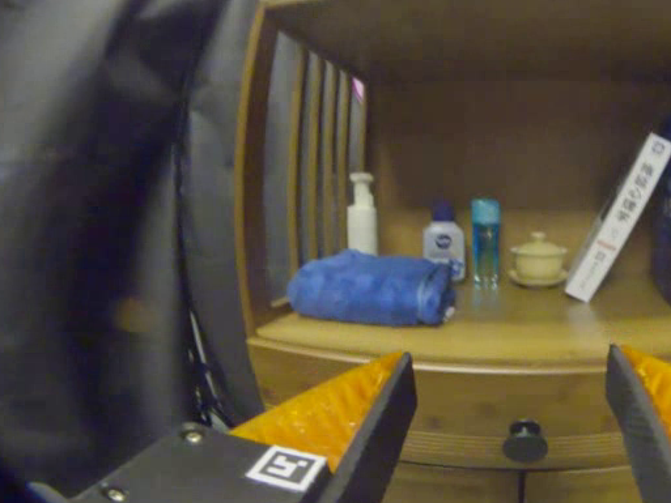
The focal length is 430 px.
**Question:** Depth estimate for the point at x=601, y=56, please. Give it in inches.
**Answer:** 16.8

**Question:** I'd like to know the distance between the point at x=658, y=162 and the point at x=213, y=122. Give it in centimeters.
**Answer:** 74.2

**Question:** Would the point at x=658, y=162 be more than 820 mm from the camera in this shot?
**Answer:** no

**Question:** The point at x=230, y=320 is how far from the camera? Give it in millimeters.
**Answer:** 821

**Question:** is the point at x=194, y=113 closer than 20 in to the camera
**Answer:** no

